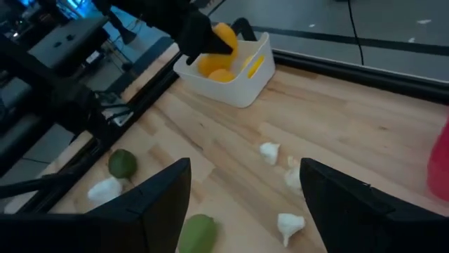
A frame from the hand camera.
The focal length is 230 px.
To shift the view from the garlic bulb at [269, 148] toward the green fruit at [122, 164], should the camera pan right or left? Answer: Left.
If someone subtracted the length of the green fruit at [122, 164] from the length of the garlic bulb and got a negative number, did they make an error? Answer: No.
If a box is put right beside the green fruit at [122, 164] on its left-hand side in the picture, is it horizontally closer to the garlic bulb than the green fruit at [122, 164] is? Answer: No.
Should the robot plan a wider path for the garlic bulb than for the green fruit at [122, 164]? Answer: No.
